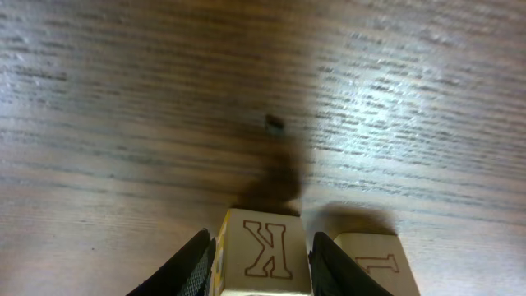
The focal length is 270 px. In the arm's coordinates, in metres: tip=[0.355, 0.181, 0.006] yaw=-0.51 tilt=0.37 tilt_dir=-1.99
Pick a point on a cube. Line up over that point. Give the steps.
Cube: pixel (260, 267)
Going straight down, the gripper lands at: (260, 245)
Gap right in the image ≈ 0.000 m
Gap up in the image ≈ 0.002 m
Image right, in the arm's axes = (cos(yaw), sin(yaw)) = (cos(-0.51), sin(-0.51)) = (0.873, -0.488)
Image up, in the arm's axes = (-sin(yaw), cos(yaw)) = (0.488, 0.873)
Move = gap right × image right + gap up × image up = 0.000 × (0.873, -0.488) + 0.002 × (0.488, 0.873) = (0.001, 0.002) m
Goal = tip + move = (0.355, 0.181) + (0.001, 0.002) = (0.356, 0.183) m
Length of the move = √(0.001² + 0.002²) = 0.002 m
Lined up to begin with (within 0.02 m)? 0.002 < 0.02, so yes
